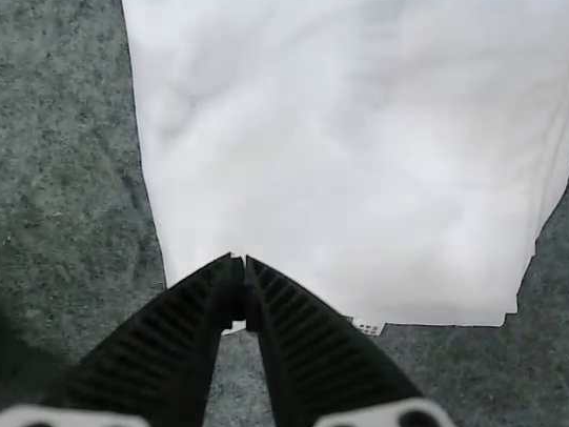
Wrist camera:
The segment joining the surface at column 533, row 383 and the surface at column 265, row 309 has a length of 20 centimeters.
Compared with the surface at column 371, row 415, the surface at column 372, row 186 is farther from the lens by 12 centimeters.
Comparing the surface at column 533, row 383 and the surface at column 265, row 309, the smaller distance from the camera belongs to the surface at column 265, row 309.
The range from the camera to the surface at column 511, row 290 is 21 centimeters.
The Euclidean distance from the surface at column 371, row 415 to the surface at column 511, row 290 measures 15 centimeters.
